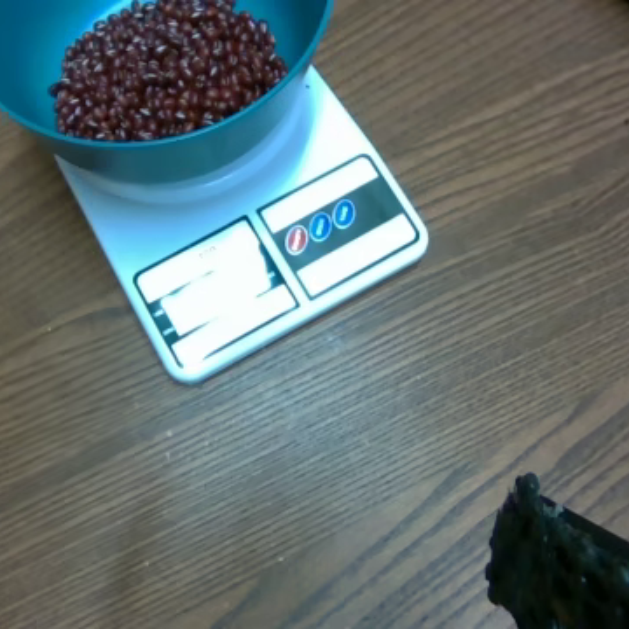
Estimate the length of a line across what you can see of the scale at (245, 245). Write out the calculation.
Physical span ≈ 15.1 cm
Edge pixels: (118, 276), (369, 142)
Apparent span = √((369 - 118)² + (276 - 142)²) = 285 px
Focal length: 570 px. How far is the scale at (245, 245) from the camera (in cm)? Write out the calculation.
Distance = focal length × physical span / apparent span = 570 × 15.1 / 285 = 30.2 cm
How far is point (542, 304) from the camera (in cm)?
29.3
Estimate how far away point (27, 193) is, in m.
0.335
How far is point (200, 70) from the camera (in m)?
0.278
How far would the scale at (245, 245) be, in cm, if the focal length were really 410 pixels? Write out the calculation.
Distance = focal length × physical span / apparent span = 410 × 15.1 / 285 = 21.7 cm
